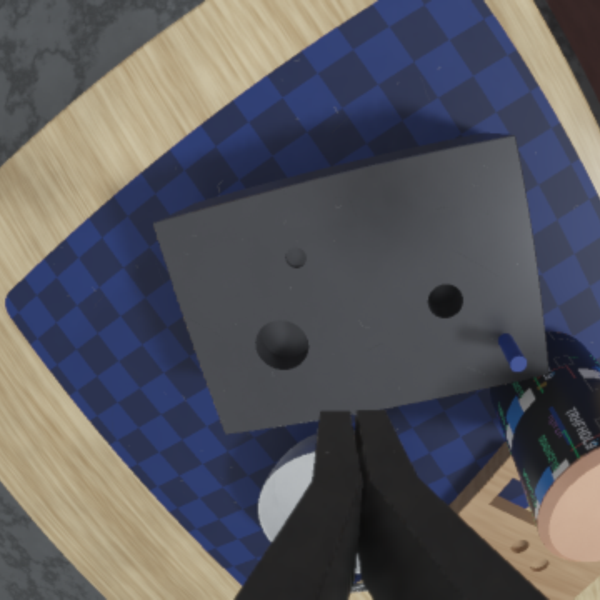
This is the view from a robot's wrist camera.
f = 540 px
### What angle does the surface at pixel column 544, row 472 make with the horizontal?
Approximately 90°.

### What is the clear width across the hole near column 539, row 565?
Approximately 0.6 in.

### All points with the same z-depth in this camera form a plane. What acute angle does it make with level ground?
Approximately 20°.

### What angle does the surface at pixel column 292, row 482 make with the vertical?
Approximately 90°.

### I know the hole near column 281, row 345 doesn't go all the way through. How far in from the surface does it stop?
Approximately 0.5 in.

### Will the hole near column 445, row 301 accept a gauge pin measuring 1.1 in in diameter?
No.

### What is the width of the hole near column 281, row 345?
Approximately 1.0 in.

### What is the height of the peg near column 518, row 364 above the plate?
Approximately 1.0 in.

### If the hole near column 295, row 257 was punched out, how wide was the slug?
Approximately 0.4 in.

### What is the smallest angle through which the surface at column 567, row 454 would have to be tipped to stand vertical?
Approximately 0°.

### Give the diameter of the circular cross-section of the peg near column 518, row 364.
Approximately 0.3 in.

